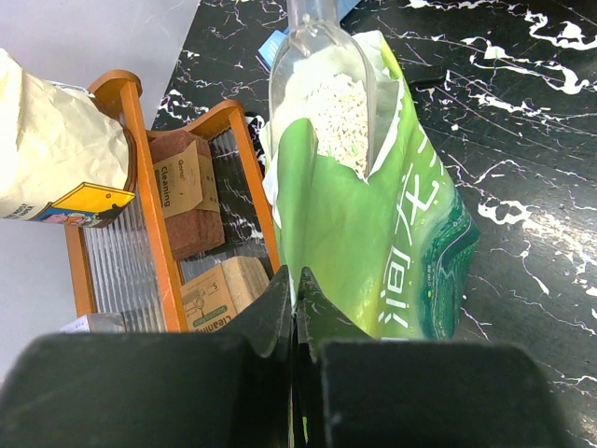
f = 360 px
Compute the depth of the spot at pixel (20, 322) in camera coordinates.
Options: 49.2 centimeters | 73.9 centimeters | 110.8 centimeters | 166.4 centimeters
49.2 centimeters
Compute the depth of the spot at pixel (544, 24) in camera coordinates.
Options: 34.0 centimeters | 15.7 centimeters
34.0 centimeters
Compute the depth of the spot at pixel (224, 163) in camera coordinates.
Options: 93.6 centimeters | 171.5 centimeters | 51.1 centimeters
51.1 centimeters
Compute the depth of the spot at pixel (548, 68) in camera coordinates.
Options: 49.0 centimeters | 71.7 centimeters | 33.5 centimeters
33.5 centimeters
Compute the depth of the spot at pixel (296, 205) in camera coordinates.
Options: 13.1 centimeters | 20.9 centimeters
13.1 centimeters
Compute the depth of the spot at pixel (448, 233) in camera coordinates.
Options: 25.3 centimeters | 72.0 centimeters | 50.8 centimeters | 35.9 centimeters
25.3 centimeters
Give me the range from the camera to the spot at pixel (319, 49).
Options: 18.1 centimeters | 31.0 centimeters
18.1 centimeters
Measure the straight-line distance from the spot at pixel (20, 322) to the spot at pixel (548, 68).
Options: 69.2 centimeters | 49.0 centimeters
69.2 centimeters
